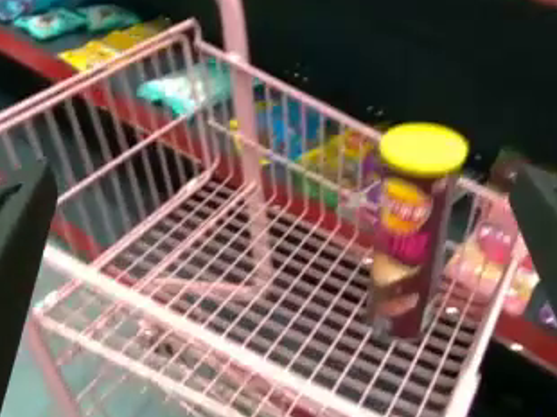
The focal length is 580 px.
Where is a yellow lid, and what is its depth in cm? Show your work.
Location: (421, 146)
Opposite edges: (380, 149), (468, 149)
Apparent size = 468 - 380 = 88 px
True size ≈ 7.0 cm
Distance from the camera = focal length * true size / apparent size = 580 * 7.0 / 88 = 46.1 cm
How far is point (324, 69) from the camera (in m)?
1.11
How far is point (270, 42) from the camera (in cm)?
116.2
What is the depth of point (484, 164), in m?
1.00
